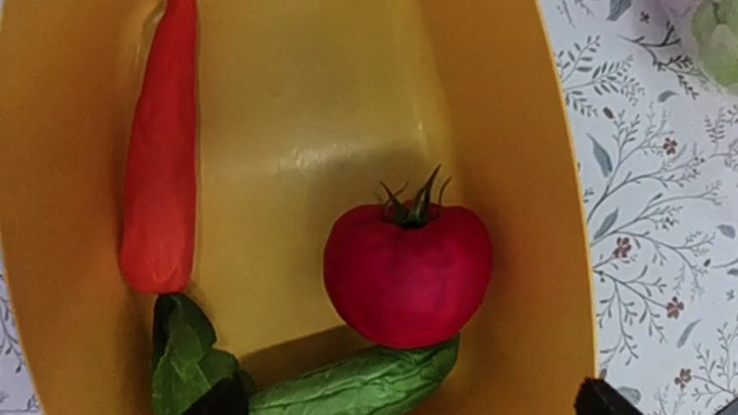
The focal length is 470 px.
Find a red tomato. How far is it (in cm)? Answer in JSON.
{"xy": [409, 273], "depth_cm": 19.2}
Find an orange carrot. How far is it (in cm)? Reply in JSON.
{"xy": [162, 139], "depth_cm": 21.1}
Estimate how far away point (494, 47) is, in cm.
20.1
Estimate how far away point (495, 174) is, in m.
0.22
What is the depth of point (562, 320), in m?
0.18
